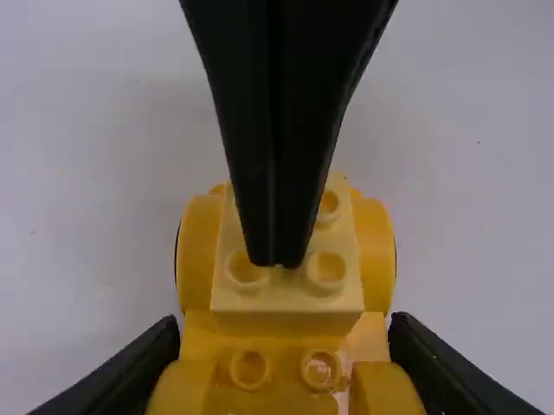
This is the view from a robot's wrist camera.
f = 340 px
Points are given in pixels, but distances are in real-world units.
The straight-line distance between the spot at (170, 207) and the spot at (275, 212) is 75mm.
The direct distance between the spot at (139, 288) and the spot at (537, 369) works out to 126mm.
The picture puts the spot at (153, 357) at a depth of 76mm.
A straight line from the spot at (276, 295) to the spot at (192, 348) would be 27mm long.
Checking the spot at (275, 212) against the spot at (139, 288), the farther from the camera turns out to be the spot at (139, 288).
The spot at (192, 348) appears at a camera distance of 81mm.
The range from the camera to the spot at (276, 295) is 72mm.
